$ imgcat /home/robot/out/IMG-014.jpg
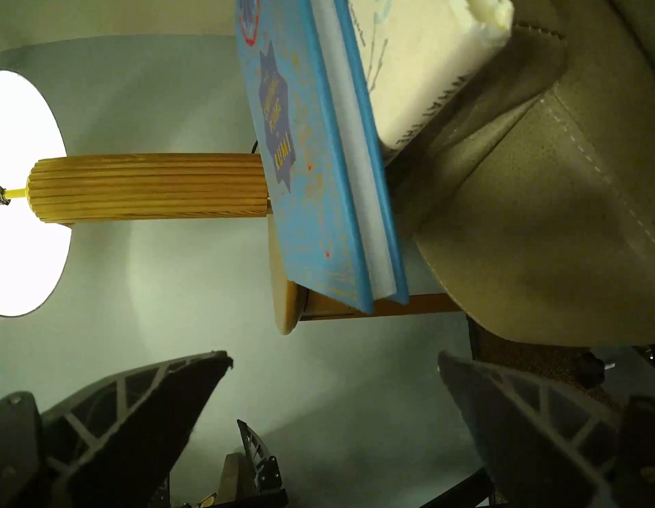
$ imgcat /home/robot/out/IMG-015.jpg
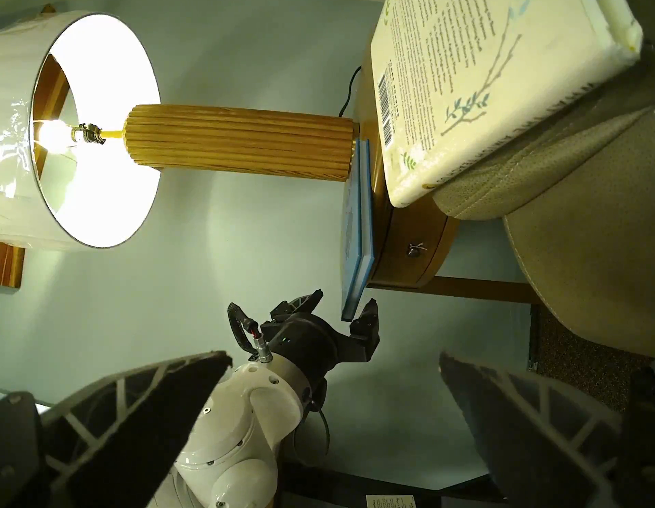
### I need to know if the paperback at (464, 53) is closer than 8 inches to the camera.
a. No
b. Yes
b

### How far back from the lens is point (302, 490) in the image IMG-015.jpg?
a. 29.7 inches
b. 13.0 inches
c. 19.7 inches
a

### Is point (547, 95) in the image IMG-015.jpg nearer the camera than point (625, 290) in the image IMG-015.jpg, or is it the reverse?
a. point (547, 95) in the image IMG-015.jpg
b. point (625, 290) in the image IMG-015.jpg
a

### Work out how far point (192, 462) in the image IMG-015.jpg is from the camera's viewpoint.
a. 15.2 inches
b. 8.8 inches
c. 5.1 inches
b

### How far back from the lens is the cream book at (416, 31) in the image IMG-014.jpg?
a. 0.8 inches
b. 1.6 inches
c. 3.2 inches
c

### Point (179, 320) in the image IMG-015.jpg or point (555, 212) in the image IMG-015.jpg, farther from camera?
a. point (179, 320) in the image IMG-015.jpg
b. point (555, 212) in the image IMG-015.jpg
a

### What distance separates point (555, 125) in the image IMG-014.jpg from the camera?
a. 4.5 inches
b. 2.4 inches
a

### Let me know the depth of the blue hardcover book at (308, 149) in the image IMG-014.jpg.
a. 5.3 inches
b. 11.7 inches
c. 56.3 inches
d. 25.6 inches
a

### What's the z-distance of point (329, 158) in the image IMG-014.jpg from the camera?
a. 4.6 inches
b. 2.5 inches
a

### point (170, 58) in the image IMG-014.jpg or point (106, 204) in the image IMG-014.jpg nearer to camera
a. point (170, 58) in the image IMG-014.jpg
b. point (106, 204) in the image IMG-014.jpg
b

